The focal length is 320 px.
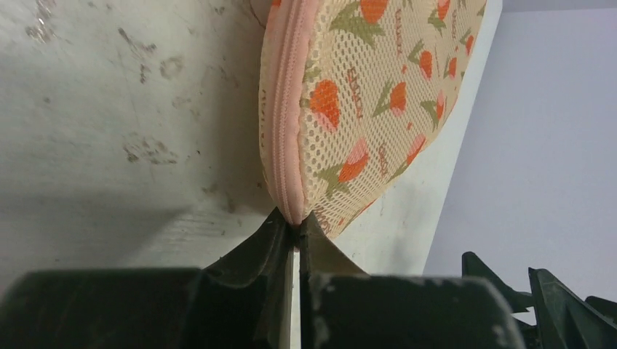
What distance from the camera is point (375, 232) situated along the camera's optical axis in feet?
1.133

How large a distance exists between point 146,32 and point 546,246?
72.4 cm

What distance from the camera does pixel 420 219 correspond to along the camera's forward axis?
0.515m

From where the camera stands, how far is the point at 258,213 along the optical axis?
17.8cm

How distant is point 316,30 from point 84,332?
0.100m

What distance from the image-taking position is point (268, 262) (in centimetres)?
8.3

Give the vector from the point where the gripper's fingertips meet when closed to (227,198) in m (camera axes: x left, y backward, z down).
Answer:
(0.034, -0.006, -0.007)

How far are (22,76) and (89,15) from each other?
26 millimetres

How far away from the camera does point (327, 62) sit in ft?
0.369

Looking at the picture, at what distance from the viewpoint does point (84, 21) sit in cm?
9.2

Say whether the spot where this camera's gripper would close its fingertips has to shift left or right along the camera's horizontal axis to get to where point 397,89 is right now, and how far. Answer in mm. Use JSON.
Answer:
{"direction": "right", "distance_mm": 53}

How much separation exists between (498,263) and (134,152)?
70.2 centimetres

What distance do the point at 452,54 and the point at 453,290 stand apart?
25.6cm

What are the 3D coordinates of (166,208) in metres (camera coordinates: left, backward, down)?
(0.058, -0.129, 0.012)

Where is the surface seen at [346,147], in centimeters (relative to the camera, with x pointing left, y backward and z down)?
(-1.7, -13.5, -1.3)

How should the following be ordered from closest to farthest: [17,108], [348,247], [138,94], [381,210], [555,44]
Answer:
[17,108], [138,94], [348,247], [381,210], [555,44]

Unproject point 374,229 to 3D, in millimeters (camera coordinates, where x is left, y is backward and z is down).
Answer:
(-73, -343, 55)

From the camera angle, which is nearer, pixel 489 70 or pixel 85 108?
pixel 85 108

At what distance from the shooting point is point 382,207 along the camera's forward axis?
34.6 centimetres

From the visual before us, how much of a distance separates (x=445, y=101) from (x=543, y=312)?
0.650 ft

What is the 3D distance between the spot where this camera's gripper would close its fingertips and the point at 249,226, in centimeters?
3.7

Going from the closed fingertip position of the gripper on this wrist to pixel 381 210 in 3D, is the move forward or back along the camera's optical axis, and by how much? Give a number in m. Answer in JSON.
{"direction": "forward", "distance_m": 0.196}

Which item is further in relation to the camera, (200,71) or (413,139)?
(413,139)

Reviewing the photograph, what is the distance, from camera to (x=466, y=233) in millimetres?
663

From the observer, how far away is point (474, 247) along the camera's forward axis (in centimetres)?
65.2

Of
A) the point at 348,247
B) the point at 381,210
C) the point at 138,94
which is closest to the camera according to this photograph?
the point at 138,94

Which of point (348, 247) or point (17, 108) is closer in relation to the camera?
point (17, 108)
